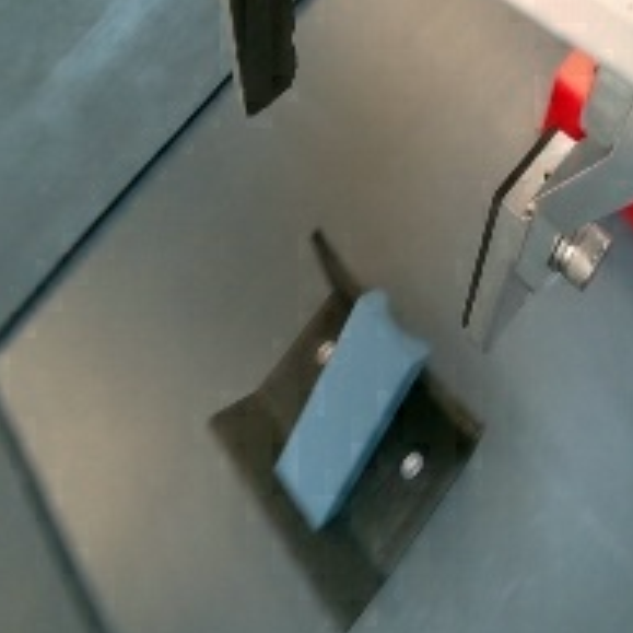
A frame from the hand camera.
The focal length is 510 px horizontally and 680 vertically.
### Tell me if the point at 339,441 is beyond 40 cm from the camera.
No.

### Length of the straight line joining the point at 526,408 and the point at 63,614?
29.9 cm.

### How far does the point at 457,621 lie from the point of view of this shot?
29.3 cm.

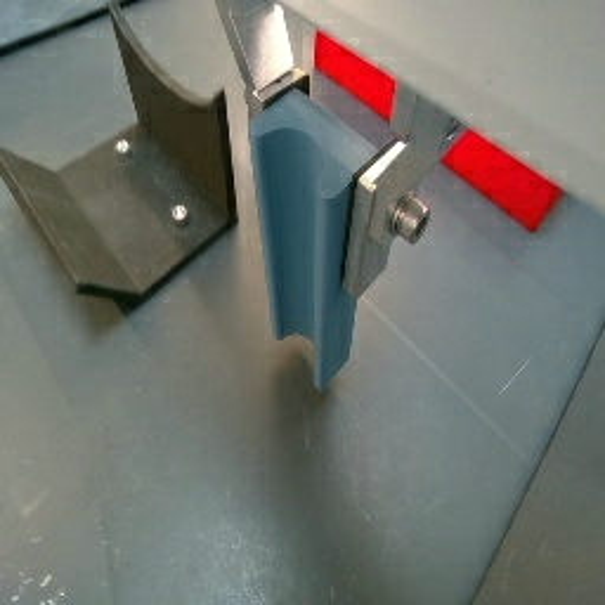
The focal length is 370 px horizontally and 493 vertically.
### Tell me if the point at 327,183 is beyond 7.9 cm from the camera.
Yes.

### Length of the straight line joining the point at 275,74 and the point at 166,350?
13.5 cm.

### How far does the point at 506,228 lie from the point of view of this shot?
26.7 cm.

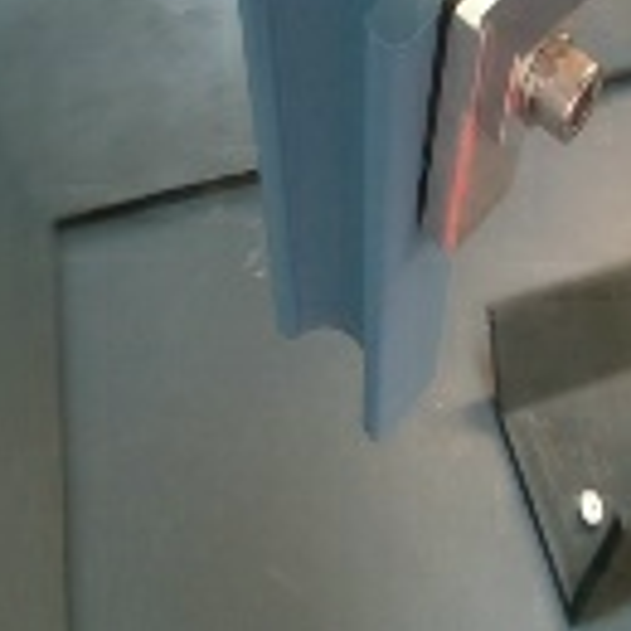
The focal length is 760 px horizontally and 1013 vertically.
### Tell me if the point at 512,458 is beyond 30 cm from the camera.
Yes.

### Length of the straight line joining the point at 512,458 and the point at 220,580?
14.0 cm.

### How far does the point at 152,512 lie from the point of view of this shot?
35.1 cm.

